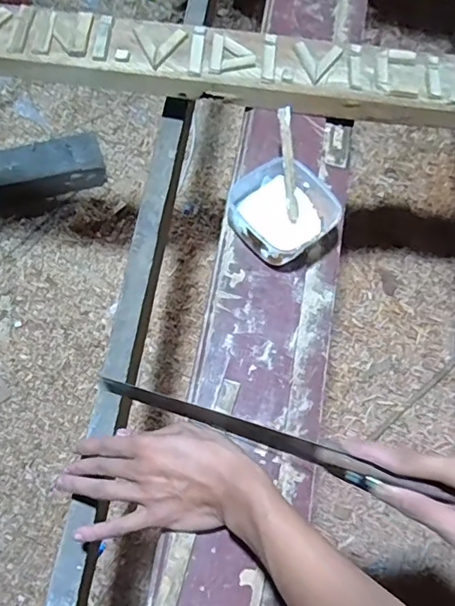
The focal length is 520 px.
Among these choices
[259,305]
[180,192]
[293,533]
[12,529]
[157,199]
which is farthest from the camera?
[180,192]

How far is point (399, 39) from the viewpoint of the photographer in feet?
4.331

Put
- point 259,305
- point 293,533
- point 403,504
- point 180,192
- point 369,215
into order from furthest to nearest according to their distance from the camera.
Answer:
point 180,192 > point 369,215 > point 259,305 > point 403,504 > point 293,533

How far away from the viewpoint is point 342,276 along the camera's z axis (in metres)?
1.057

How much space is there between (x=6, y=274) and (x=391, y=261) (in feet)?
2.613

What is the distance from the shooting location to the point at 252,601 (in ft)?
1.376

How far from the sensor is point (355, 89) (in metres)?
0.610

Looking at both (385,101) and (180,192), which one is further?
(180,192)

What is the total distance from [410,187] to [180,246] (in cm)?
48.3

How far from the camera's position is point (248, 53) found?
1.999 feet

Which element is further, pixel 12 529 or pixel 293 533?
pixel 12 529

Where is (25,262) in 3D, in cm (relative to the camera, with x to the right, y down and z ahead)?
(-45.0, -8.8, 112.3)

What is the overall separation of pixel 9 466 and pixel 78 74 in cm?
74.0

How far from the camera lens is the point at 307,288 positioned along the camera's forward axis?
54.9cm

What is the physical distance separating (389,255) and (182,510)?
0.755 metres

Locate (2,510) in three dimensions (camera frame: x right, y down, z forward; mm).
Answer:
(-435, 403, 939)

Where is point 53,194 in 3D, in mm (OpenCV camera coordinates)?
(-408, -250, 1199)

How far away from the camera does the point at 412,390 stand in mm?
939

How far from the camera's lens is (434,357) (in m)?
0.966

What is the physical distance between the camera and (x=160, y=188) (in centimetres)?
61.0

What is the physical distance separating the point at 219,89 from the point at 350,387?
580mm

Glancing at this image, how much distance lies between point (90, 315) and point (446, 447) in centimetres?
71.8

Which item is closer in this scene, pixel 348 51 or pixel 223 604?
pixel 223 604
